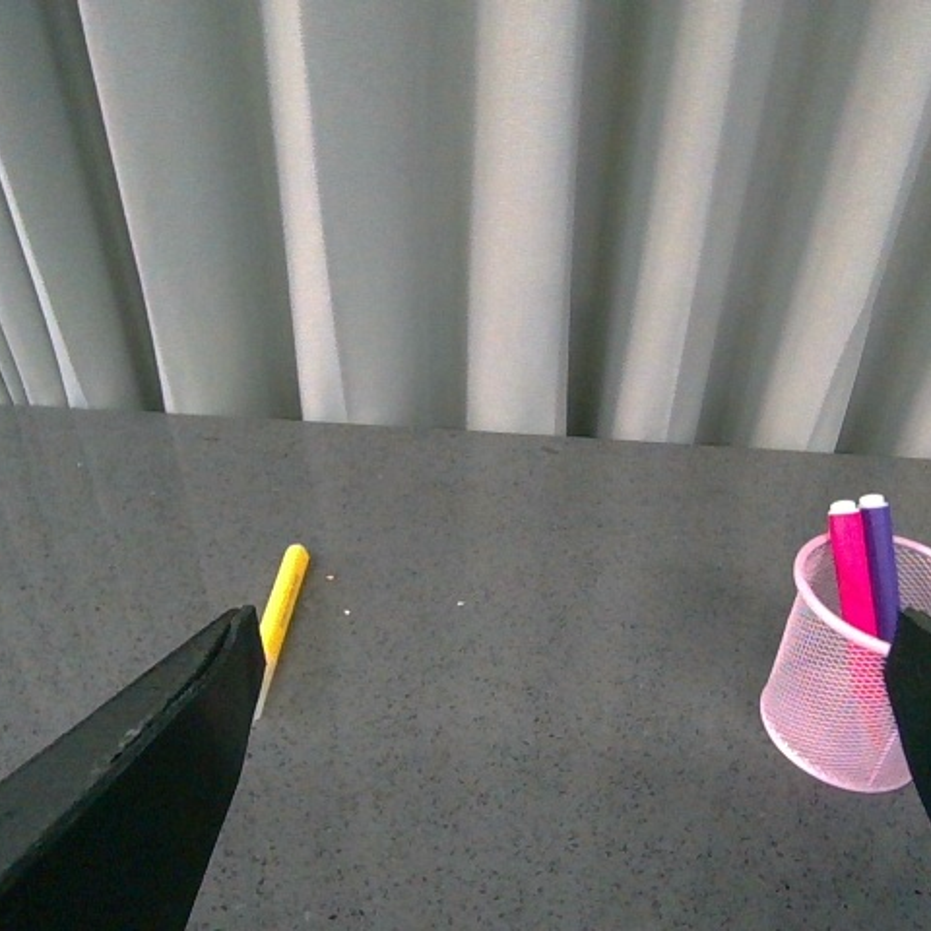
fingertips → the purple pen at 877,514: 0.30m
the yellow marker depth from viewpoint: 0.47m
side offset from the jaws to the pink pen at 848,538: Right by 0.15m
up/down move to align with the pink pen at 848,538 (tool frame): Down by 0.13m
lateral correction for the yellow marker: Left
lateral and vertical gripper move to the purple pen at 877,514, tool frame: Right by 0.17m / down by 0.12m
